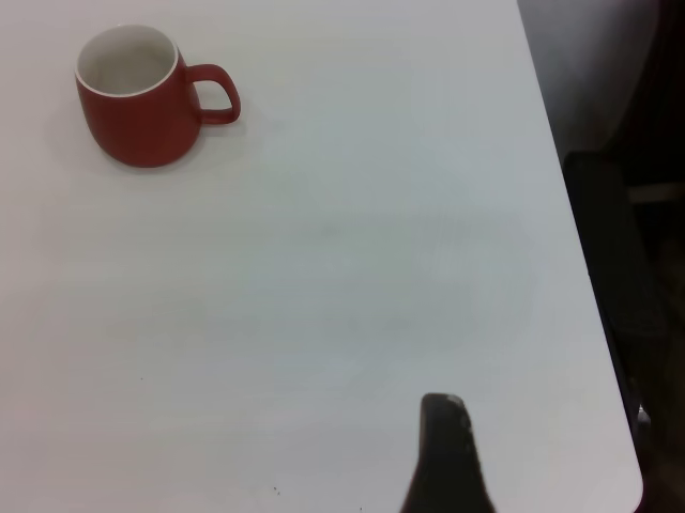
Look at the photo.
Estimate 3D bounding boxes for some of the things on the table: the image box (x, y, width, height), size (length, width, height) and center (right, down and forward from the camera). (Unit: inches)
red mug: [76, 25, 165, 142], [4.6, 3.7, 3.2], [-6.3, -5.4, 21.6] in

